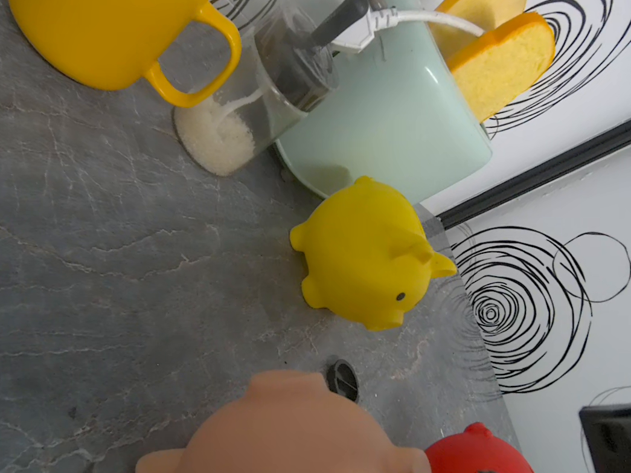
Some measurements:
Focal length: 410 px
The depth of the yellow piggy bank is 31.2 cm.
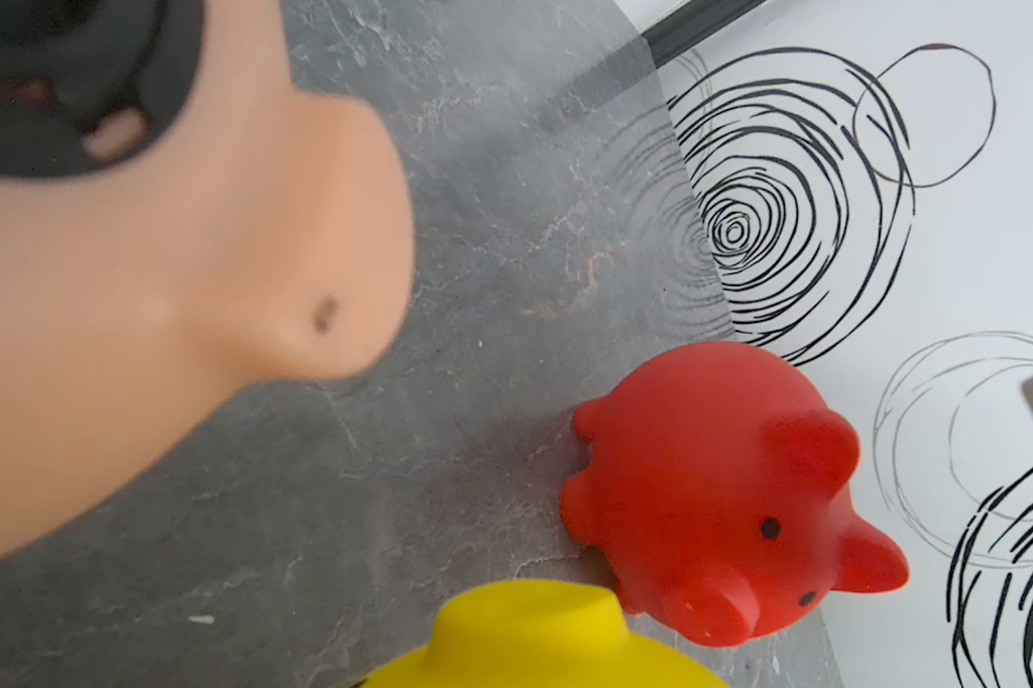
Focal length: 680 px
The depth of the red piggy bank is 23.6 cm.
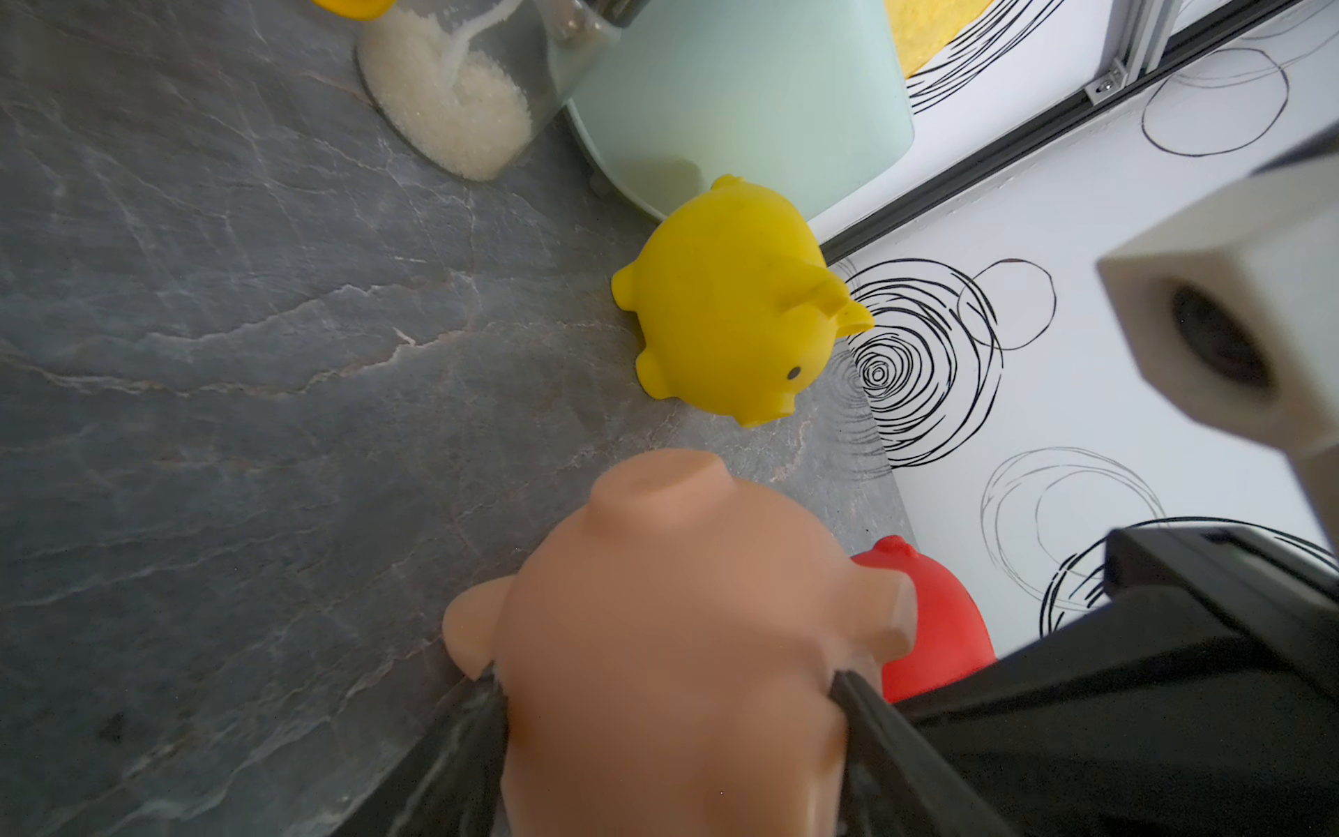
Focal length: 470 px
The depth of the yellow plastic pig is 21.8 cm.
